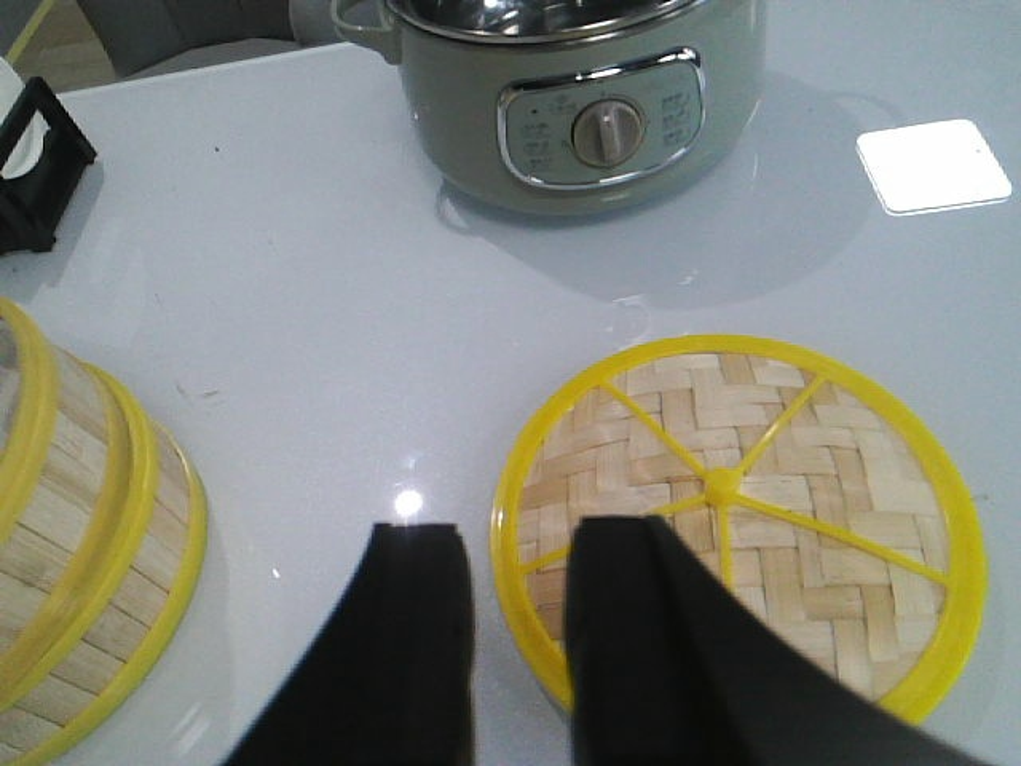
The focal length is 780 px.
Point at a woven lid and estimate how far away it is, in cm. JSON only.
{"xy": [803, 482], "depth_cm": 35.6}
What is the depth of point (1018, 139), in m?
0.515
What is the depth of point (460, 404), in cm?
45.9
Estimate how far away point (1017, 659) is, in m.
0.331
